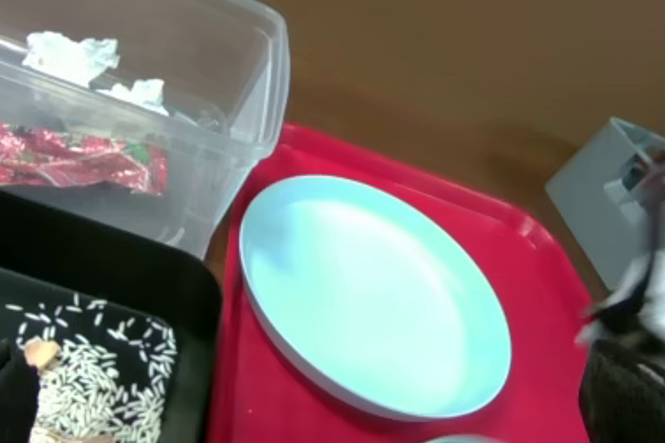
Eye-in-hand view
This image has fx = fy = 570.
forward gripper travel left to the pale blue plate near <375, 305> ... 21.6 centimetres
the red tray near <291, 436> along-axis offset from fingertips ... 11.5 centimetres
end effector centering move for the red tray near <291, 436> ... left 0.8 centimetres, down 16.0 centimetres
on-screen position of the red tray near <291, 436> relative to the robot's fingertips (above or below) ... below
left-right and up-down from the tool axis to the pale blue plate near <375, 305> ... right 4.3 centimetres, down 16.4 centimetres
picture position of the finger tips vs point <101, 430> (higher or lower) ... higher
